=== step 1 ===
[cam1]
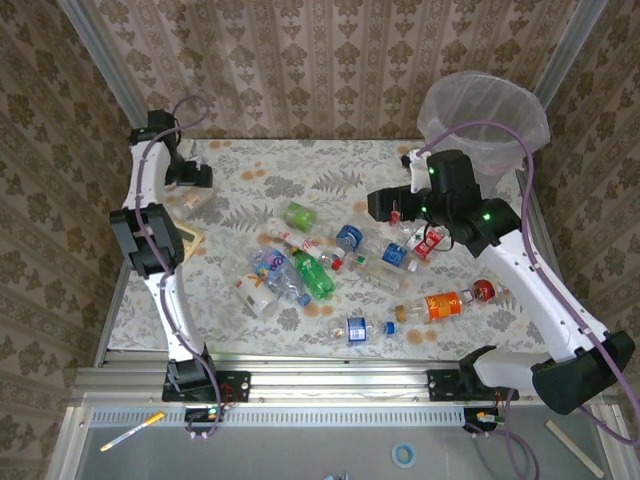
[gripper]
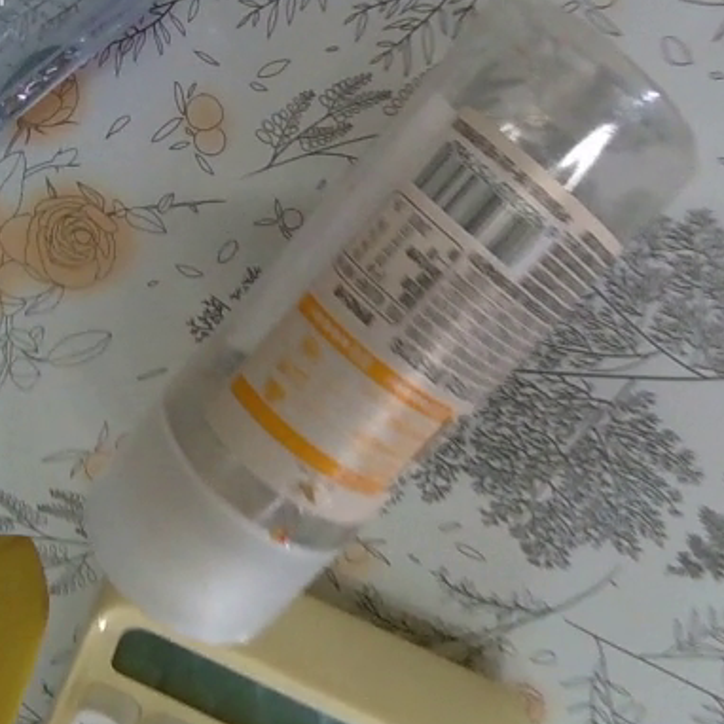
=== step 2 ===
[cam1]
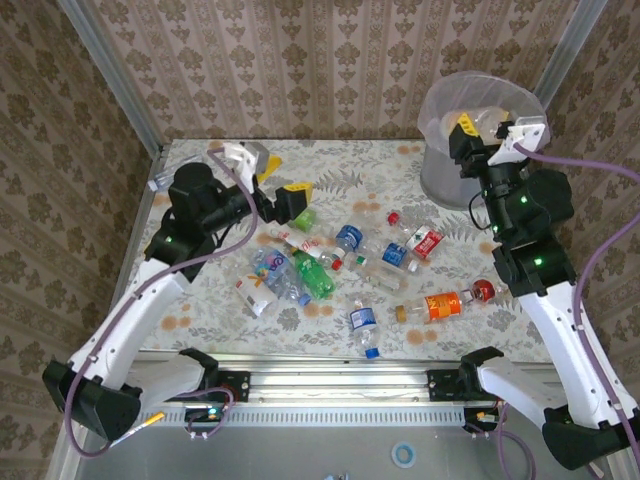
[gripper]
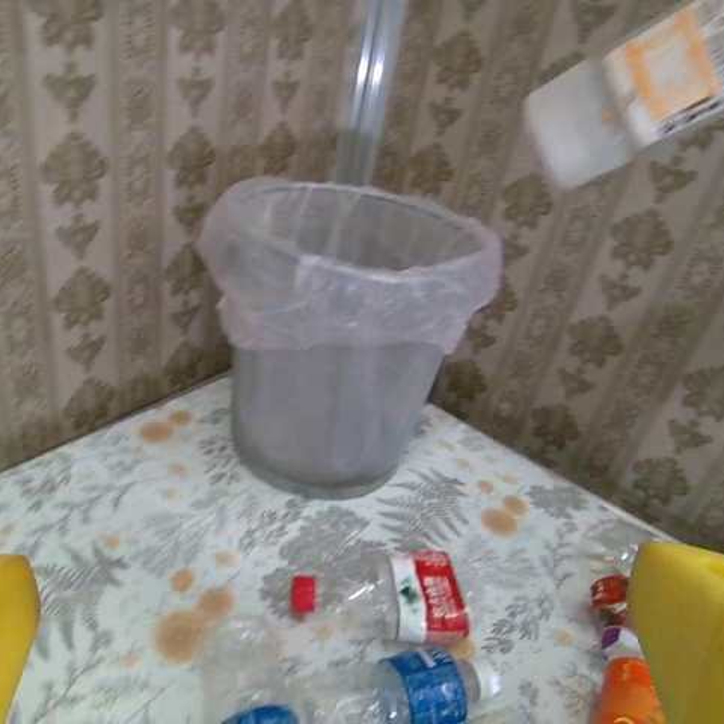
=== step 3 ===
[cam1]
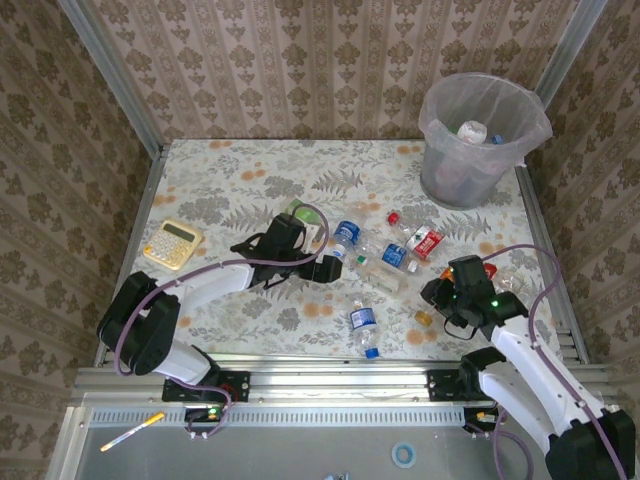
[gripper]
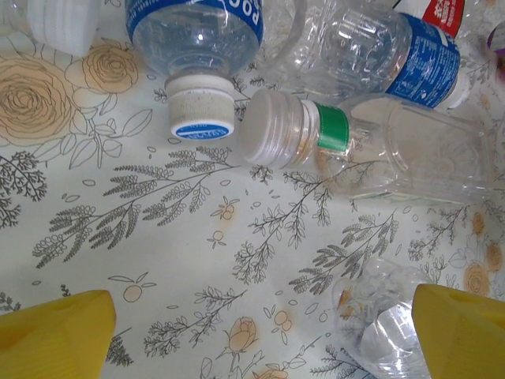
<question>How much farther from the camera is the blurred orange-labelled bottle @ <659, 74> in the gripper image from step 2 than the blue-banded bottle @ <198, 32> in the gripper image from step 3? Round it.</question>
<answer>14 cm</answer>
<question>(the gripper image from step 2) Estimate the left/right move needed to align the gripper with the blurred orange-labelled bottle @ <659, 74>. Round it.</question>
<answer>15 cm to the right</answer>
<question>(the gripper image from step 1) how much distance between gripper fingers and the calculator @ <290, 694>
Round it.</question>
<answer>About 13 cm</answer>
